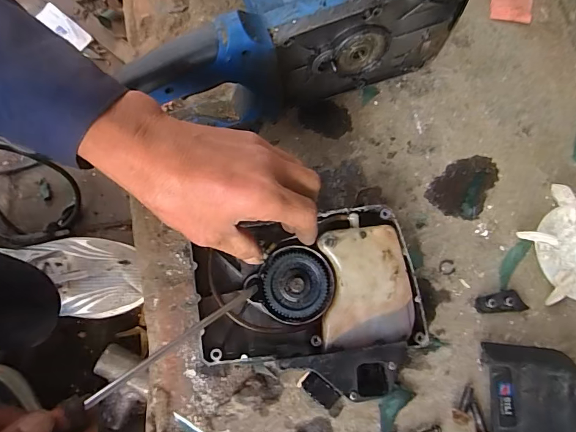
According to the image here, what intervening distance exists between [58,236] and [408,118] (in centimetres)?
48.1

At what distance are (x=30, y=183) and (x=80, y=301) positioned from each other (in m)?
0.224

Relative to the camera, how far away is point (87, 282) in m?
0.500

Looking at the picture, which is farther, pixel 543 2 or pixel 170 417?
pixel 543 2

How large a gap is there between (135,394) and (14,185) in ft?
1.180

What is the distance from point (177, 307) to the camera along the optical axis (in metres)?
0.401

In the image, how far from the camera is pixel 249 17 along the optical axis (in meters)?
0.351

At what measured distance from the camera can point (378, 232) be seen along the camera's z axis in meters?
0.354

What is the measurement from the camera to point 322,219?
0.357m

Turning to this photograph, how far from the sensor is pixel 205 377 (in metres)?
0.386

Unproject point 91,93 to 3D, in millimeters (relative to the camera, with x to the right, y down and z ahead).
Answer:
(-120, -74, 245)

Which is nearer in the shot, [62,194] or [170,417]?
[170,417]

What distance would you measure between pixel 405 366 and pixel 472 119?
0.274 m

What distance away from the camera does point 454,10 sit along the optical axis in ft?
1.313

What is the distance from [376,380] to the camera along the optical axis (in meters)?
0.361

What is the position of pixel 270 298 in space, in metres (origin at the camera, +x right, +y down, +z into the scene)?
(-0.015, 0.070, 0.341)

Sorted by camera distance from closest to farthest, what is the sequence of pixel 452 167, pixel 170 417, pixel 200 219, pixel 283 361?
1. pixel 200 219
2. pixel 283 361
3. pixel 170 417
4. pixel 452 167

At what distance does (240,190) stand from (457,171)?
0.277m

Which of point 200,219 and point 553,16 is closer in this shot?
point 200,219

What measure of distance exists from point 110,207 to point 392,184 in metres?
0.413

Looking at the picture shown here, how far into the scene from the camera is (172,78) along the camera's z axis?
0.344 m

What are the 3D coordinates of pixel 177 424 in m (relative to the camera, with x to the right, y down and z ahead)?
(-0.103, 0.193, 0.372)

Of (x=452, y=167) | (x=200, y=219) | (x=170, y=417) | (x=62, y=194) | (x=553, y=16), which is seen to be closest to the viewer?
(x=200, y=219)
